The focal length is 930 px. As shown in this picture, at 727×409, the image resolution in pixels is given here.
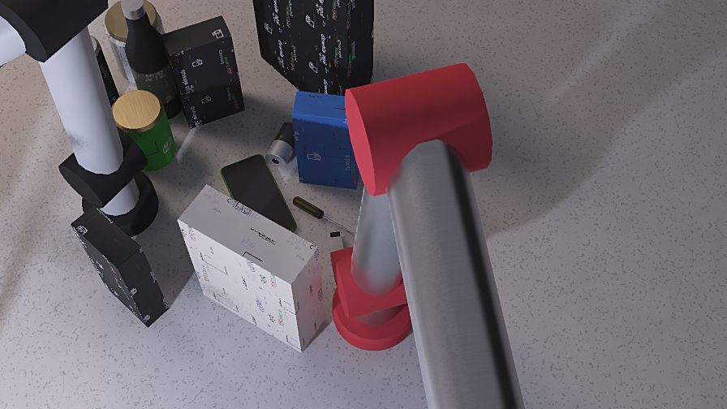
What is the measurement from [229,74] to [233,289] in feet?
1.113

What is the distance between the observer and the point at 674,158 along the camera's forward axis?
139.9cm

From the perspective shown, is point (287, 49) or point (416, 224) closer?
point (416, 224)

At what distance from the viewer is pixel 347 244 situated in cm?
132.6

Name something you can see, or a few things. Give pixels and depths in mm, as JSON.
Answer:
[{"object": "bottle", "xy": [148, 57], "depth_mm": 1306}, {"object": "box", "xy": [255, 267], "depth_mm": 1078}, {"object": "battery", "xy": [281, 146], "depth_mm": 1369}]

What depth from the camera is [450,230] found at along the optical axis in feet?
2.173

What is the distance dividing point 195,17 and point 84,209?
0.400 metres

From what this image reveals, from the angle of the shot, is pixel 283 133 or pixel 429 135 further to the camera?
pixel 283 133

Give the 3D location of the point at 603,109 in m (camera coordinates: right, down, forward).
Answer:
(0.371, -0.147, 1.444)

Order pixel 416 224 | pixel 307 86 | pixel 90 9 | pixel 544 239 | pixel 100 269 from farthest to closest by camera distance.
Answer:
1. pixel 307 86
2. pixel 544 239
3. pixel 100 269
4. pixel 90 9
5. pixel 416 224

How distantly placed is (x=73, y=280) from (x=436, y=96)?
78.1 centimetres

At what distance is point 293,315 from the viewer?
1138mm

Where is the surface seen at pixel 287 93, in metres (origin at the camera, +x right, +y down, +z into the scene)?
(-0.118, -0.173, 1.457)

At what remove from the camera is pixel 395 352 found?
4.089 ft

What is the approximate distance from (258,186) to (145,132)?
179 millimetres

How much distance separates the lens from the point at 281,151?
1.366 meters

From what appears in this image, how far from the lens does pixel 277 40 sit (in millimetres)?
1400

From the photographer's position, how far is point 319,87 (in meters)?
1.391
